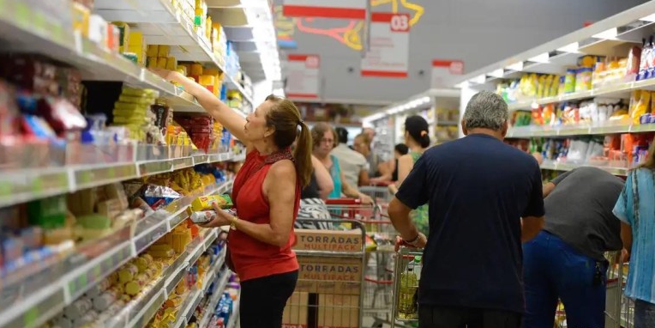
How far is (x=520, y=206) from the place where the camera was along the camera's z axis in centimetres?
281

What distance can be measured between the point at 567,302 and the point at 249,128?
198 centimetres

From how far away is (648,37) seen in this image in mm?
4988

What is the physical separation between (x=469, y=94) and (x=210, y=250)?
199 inches

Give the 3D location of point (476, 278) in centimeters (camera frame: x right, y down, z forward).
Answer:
(58, 44, 273)

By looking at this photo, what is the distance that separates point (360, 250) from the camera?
425cm

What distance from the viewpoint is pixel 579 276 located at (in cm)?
376

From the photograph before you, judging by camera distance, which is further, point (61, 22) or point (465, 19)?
point (465, 19)

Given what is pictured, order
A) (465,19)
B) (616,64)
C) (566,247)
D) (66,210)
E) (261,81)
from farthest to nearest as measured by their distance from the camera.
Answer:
(465,19)
(261,81)
(616,64)
(566,247)
(66,210)

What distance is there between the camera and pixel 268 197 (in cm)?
309

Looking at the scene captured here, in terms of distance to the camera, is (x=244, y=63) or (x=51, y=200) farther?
(x=244, y=63)

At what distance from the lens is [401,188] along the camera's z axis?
2904mm

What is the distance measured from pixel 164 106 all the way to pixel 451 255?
1300 millimetres

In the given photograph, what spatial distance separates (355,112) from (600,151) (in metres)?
13.8

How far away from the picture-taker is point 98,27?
5.78 feet

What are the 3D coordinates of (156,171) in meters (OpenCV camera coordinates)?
(-0.60, 0.03, 2.47)

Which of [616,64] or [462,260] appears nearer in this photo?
[462,260]

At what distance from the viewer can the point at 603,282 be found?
3814 millimetres

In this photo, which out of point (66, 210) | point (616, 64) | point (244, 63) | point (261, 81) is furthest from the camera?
point (261, 81)

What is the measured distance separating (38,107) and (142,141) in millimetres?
734

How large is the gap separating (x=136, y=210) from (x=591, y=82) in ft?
15.5

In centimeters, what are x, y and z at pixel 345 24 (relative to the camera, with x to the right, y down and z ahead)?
(43, -341, 1722)

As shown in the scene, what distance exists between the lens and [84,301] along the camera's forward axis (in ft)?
6.81
